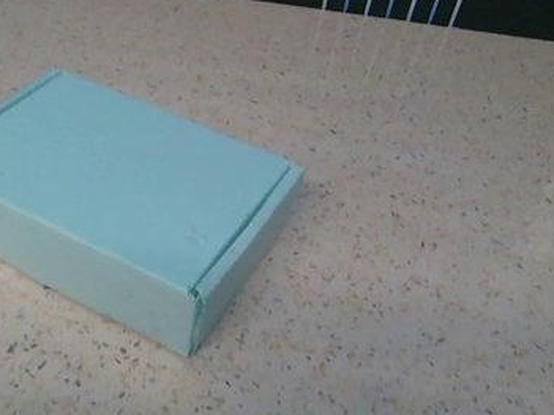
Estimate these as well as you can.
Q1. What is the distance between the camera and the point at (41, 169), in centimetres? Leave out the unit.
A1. 27.5

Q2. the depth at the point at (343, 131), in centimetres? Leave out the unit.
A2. 41.7

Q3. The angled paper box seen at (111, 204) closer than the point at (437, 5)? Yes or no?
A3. yes

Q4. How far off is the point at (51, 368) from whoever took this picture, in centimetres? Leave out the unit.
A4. 24.8

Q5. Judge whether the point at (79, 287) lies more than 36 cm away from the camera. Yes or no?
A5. no

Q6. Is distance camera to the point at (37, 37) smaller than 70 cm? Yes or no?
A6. yes

